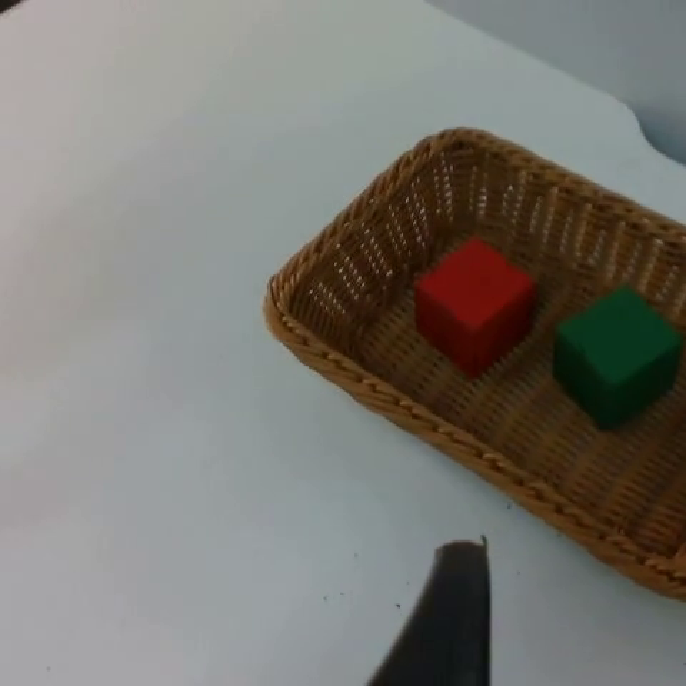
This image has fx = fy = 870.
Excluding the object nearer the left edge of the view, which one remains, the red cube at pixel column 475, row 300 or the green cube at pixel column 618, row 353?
The green cube.
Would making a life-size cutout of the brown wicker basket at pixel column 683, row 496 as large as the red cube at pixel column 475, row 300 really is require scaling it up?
No.
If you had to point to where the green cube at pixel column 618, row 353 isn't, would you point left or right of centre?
Left.
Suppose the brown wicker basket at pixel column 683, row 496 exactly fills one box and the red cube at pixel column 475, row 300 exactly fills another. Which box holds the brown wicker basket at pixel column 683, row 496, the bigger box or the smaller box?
The bigger box.
